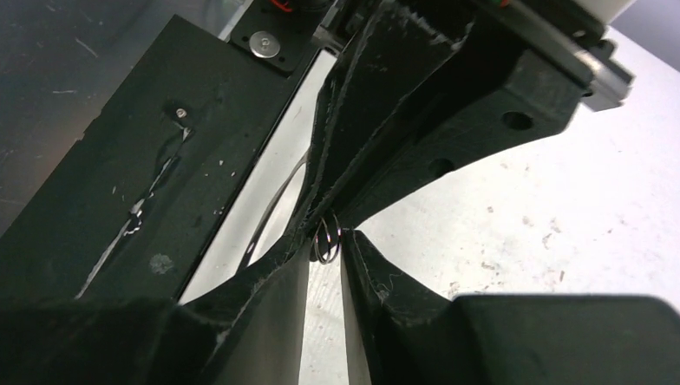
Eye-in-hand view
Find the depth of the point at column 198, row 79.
349 millimeters.
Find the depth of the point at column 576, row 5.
93 millimeters.
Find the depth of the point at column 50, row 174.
293 millimeters.
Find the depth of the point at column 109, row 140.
313 millimeters.
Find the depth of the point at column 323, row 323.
329 millimeters.
